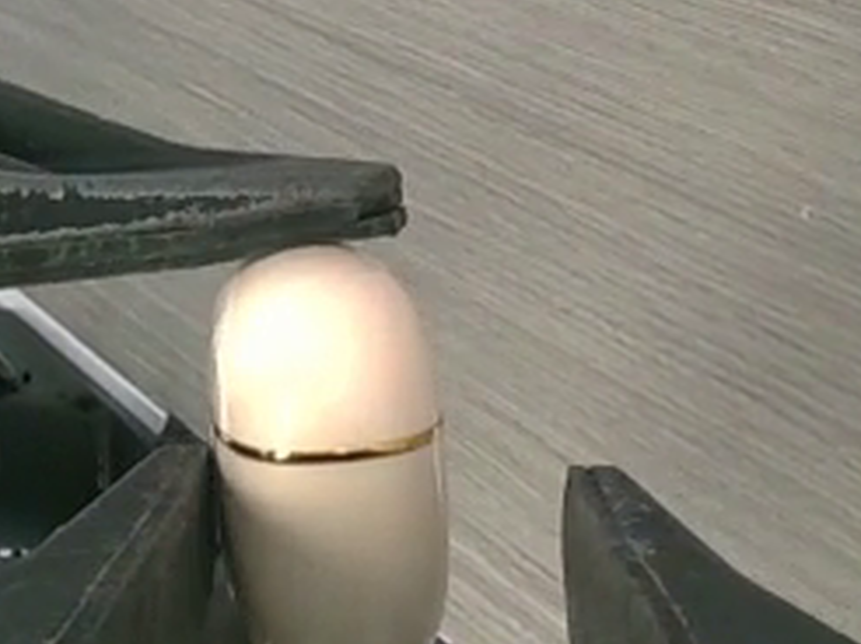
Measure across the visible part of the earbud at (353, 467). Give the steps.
Real size ≈ 2.2 cm
Edge pixels: (221, 478), (437, 461)
Size in the image = √((437 - 221)² + (478 - 461)²) = 217 px
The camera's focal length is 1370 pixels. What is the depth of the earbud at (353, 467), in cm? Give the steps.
Distance from the camera = focal length · real size / size in the image = 1370 · 2.2 / 217 = 13.9 cm
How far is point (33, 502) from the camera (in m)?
0.519
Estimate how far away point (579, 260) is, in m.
0.437
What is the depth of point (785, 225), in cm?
39.5
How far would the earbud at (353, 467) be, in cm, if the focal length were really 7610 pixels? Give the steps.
Distance from the camera = focal length · real size / size in the image = 7610 · 2.2 / 217 = 77.2 cm
